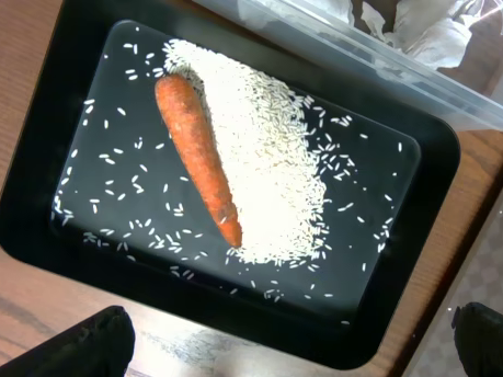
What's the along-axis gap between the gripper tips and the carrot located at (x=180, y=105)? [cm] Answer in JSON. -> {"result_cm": 16.8}
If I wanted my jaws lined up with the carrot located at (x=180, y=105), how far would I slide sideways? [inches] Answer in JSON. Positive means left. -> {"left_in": 2.9}
